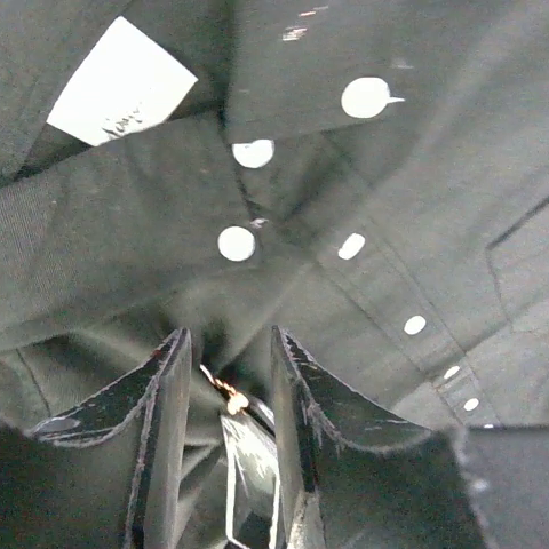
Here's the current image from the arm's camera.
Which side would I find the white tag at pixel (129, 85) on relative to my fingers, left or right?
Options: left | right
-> left
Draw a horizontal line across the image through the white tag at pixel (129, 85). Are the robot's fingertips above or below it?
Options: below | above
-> below
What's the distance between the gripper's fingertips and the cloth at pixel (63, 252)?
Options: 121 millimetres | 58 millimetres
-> 58 millimetres
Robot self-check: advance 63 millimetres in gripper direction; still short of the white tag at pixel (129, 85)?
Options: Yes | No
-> No
